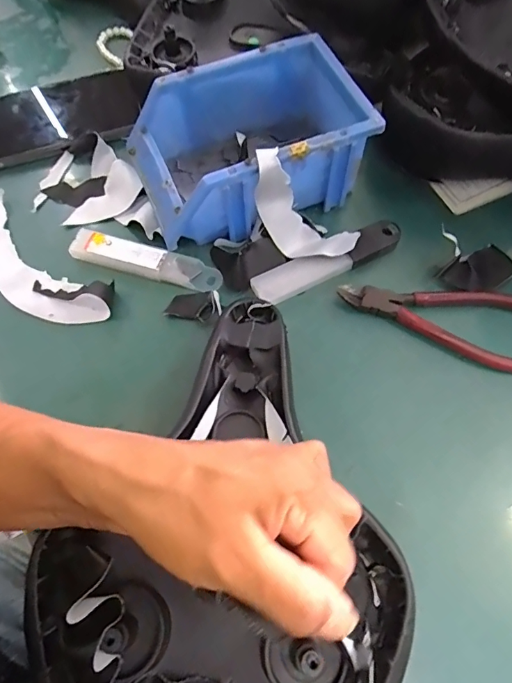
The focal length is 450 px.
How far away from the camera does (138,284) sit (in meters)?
0.360

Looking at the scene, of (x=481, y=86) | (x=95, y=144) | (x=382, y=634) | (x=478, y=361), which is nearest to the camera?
(x=382, y=634)

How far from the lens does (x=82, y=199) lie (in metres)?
0.402

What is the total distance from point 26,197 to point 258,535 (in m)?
0.375

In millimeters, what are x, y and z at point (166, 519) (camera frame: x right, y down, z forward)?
(-33, 65, 163)

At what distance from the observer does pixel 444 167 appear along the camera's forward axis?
396mm

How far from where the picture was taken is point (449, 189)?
1.292 feet

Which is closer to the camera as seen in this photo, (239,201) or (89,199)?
(239,201)

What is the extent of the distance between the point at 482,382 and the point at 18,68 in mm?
560

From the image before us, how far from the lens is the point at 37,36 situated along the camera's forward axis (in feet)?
1.709

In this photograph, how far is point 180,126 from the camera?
38.7cm

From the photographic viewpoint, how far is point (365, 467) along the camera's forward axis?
32.7cm

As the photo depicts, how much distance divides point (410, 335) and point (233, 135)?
0.808ft

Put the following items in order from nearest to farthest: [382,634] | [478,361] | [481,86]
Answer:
[382,634] < [478,361] < [481,86]

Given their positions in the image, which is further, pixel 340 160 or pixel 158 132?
pixel 158 132

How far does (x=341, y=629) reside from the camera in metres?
0.164

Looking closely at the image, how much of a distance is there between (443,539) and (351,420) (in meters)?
0.100

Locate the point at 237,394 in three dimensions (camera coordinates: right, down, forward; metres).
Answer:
(-0.012, 0.034, 0.287)

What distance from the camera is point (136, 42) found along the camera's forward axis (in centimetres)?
42.4

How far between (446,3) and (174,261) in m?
0.299

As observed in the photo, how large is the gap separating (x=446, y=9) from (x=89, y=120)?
332mm

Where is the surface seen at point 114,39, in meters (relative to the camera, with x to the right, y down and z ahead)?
(-0.162, -0.347, 0.511)
